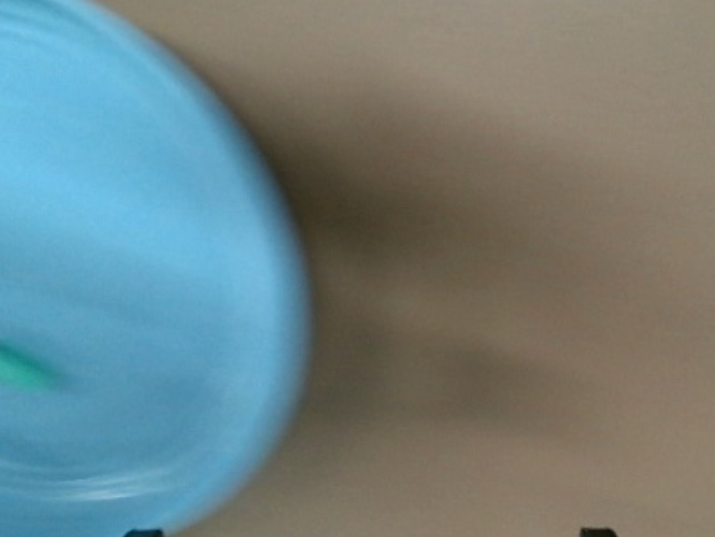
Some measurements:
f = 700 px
Query: If I'm looking through this camera, how far away is the spot at (27, 314) (cm)? Number only.
Result: 24.8
Query: Does the spot at (188, 330) appear deeper in the image than the spot at (699, 105)?
Result: yes
Query: If you measured straight from the spot at (533, 137) to the spot at (188, 330) with a ruler, what would you get (cm)? Number only.
Result: 13.2
